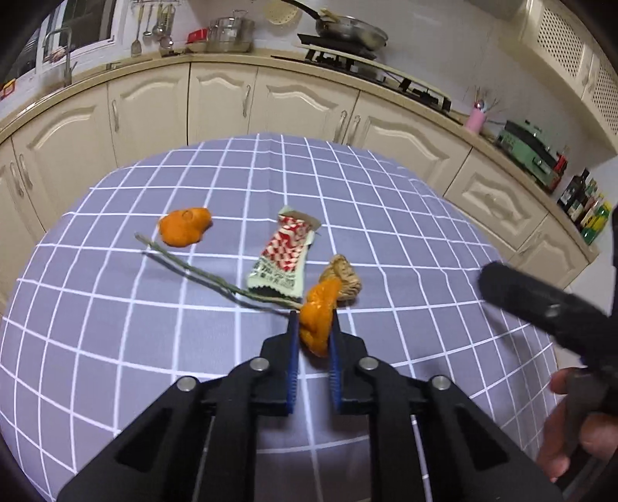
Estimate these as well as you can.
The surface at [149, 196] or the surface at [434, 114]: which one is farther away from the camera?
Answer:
Farther: the surface at [434, 114]
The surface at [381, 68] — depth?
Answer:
Somewhere near 24.9 inches.
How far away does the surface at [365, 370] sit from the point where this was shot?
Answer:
It's roughly 2.9 inches from the lens.
